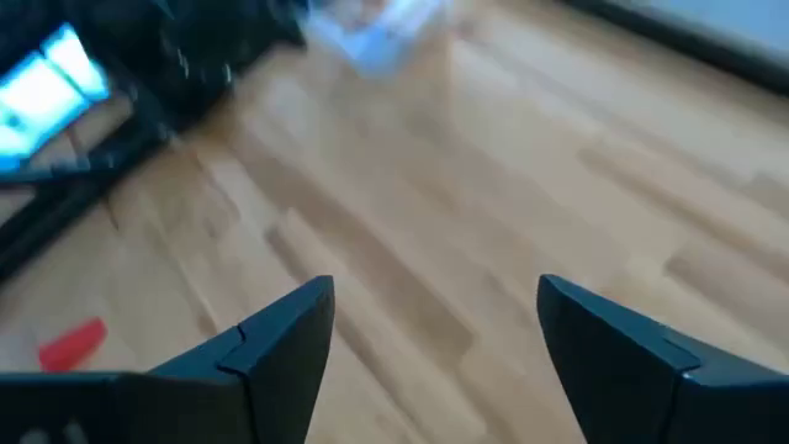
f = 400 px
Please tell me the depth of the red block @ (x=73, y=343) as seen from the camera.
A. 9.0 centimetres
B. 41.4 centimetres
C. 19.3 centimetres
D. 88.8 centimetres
B
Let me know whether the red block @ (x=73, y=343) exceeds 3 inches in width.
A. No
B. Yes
A
